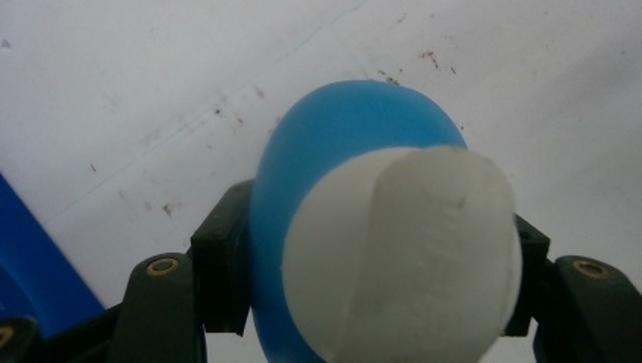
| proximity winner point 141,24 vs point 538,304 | Point 538,304. |
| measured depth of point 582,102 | 0.234 m. |
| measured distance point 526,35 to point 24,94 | 0.350 m. |
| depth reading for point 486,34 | 0.231 m. |
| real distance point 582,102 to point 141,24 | 0.315 m. |
